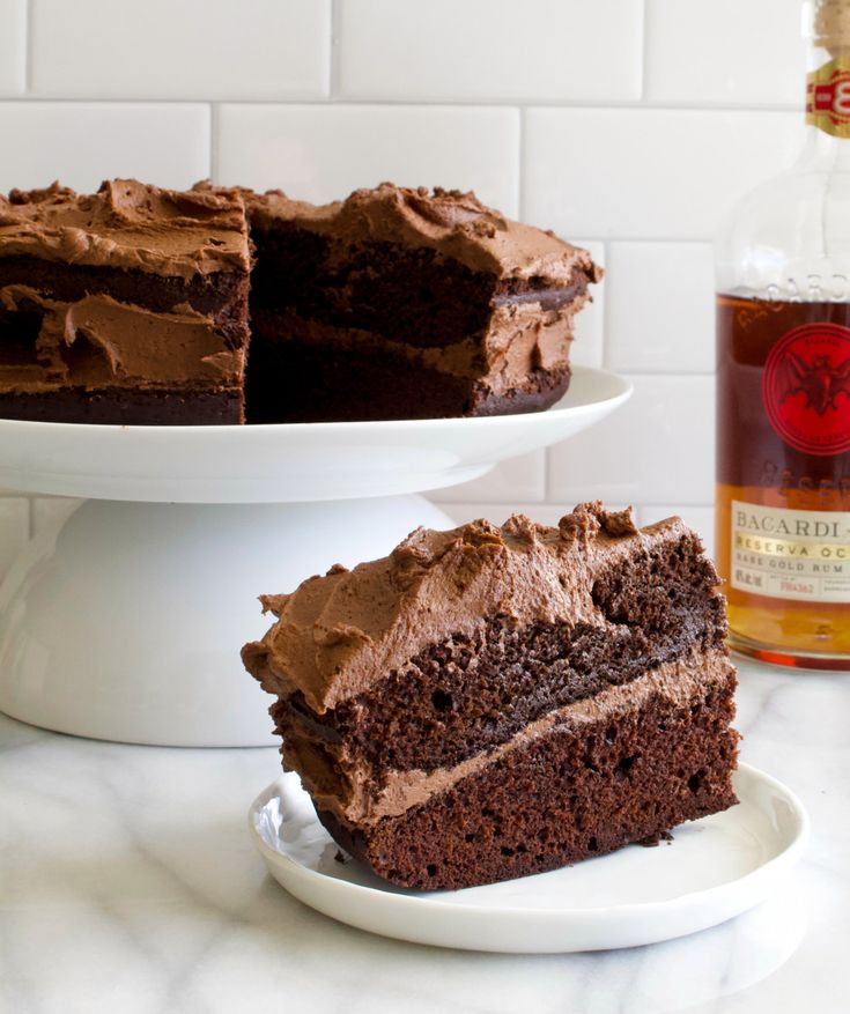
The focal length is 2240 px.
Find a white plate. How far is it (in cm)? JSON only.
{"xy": [554, 898], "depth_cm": 70.3}
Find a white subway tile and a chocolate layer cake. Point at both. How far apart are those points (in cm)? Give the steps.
White subway tile: at (370, 149), depth ≈ 105.9 cm
Chocolate layer cake: at (507, 695), depth ≈ 70.9 cm
Offset across the image ≈ 23.5 cm
Depth offset = 105.9 - 70.9 = 35.0 cm
Straight-line distance = sqrt(offset across the image^2 + depth offset^2) = sqrt(23.5^2 + 35.0^2) = 42.2 cm
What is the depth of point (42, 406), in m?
0.854
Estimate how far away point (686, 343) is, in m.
1.095
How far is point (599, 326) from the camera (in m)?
1.090
